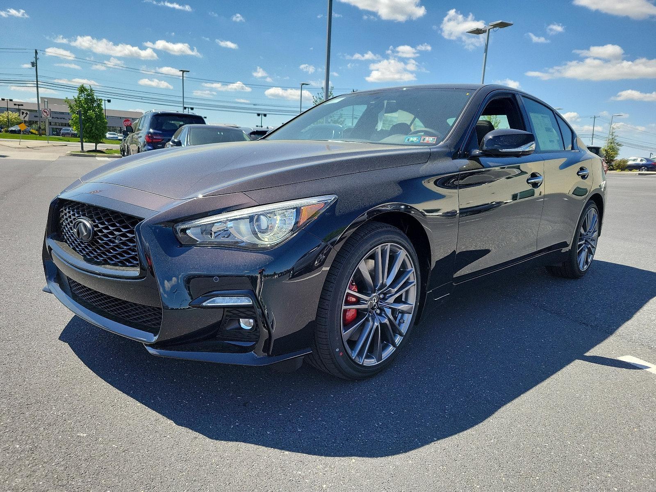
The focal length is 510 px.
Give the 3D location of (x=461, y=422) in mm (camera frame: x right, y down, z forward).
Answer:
(607, 800, 2322)

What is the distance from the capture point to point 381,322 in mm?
2699

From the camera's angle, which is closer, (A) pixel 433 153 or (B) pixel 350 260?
(B) pixel 350 260

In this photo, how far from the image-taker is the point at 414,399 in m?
2.51

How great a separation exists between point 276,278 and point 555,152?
2988 mm

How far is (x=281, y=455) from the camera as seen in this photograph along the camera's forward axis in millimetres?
2031

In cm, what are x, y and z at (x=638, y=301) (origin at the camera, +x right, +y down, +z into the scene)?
(258, 47, 427)

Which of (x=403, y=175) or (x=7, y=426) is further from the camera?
(x=403, y=175)

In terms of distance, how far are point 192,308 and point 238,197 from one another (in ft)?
1.66

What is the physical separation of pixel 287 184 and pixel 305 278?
427mm

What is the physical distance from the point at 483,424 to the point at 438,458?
366 millimetres

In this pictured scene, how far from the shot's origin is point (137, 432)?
211 cm

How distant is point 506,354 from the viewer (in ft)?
10.2

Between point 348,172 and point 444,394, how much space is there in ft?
3.95

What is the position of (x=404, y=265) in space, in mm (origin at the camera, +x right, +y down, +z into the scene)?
(416, 104, 2789)

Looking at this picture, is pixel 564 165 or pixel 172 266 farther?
pixel 564 165

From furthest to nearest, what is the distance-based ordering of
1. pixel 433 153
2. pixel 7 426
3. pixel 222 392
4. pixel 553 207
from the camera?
pixel 553 207 > pixel 433 153 > pixel 222 392 > pixel 7 426

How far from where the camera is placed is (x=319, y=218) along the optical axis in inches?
88.4

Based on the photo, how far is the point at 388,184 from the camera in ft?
8.52

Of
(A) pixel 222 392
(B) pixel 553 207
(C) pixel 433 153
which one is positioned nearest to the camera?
(A) pixel 222 392

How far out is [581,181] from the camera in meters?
4.45

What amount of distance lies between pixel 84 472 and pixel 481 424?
1.64m

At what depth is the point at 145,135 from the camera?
14062 mm
